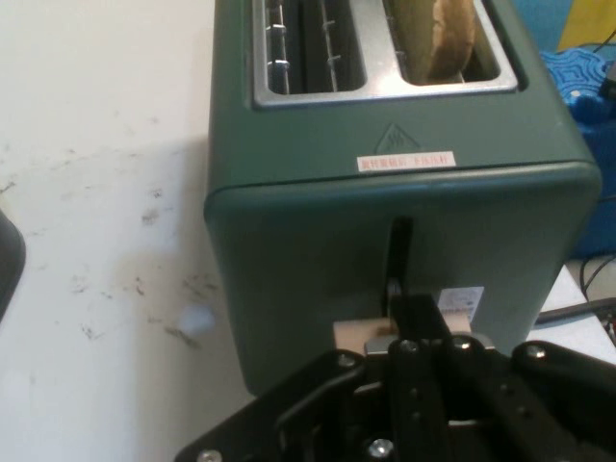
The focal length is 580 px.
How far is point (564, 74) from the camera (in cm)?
77.7
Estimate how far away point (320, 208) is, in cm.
17.8
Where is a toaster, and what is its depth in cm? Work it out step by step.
Position in the image: (358, 177)
Opposite edges: (207, 197), (597, 197)
Size in the image = 597 - 207 = 390 px
Actual size ≈ 12.2 cm
Depth = focal length · actual size / size in the image = 580 · 12.2 / 390 = 18.1 cm
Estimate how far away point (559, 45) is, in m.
1.082
